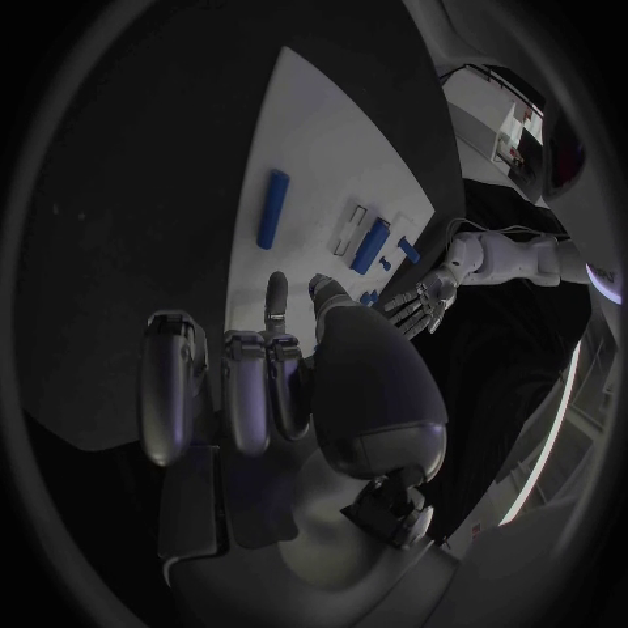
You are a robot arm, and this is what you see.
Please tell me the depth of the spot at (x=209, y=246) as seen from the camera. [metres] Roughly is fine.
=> 0.14 metres
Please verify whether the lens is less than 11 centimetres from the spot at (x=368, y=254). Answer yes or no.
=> No
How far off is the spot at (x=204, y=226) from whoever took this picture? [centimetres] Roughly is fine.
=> 12 centimetres
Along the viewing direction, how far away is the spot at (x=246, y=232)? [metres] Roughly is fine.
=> 0.15 metres
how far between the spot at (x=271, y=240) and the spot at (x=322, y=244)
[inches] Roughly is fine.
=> 3 inches
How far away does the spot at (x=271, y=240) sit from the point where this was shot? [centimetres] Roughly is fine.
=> 15 centimetres
